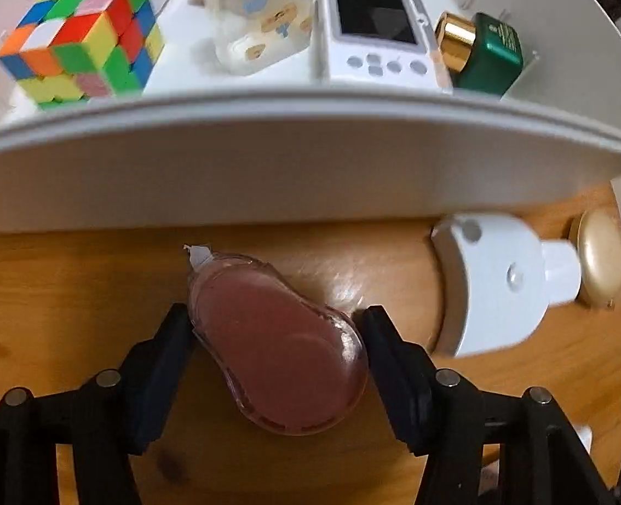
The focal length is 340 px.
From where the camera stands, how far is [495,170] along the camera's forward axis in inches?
2.92

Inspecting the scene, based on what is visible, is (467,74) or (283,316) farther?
(467,74)

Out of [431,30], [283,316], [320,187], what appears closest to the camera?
[320,187]

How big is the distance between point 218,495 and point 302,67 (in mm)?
193

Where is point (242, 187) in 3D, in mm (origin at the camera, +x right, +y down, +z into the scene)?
(-16, -16, 78)

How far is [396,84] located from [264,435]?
0.144 meters

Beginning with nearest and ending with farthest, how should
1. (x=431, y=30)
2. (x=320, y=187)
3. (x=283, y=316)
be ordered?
(x=320, y=187), (x=283, y=316), (x=431, y=30)

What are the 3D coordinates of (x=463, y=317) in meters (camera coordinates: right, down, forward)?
(0.056, 0.024, 0.113)

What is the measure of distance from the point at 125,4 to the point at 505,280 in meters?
0.185

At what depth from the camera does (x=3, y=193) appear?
0.062 meters

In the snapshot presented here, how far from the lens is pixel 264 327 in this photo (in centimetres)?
10.2

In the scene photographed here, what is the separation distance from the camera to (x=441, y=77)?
122 mm

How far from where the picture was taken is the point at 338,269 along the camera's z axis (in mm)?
128

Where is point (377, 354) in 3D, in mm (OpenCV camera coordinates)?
(21, 31, 99)

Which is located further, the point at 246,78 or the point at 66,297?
the point at 246,78

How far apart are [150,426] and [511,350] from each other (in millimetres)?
143

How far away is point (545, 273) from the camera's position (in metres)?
0.116

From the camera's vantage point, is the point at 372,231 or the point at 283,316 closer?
the point at 283,316

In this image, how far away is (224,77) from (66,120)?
11.5cm

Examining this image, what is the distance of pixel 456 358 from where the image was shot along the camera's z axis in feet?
0.413

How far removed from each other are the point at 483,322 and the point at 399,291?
0.117ft

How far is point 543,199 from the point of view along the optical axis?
0.105 meters

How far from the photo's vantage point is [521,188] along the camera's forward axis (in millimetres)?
90
